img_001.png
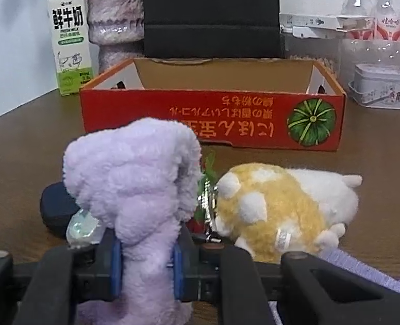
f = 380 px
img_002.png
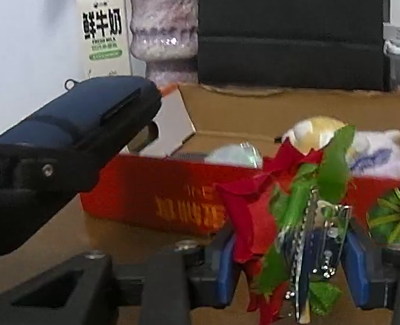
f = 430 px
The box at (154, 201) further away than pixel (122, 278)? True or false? True
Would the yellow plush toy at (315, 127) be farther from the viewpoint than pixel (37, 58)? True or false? False
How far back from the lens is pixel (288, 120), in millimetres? ~522 millimeters
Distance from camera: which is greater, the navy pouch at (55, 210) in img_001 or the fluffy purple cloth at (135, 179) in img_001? The navy pouch
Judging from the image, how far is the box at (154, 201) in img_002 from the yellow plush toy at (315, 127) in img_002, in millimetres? ~147 millimeters
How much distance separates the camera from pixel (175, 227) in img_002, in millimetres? ~365 millimeters
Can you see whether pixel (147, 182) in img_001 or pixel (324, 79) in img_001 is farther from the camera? Pixel (324, 79) in img_001
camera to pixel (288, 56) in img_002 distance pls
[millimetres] ~527 millimeters
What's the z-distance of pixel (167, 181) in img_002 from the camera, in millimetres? ~344 millimeters
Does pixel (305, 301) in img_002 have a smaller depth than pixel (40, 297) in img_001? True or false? False
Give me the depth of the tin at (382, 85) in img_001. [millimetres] ~601 millimeters
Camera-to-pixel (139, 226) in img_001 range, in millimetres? ~115 millimeters
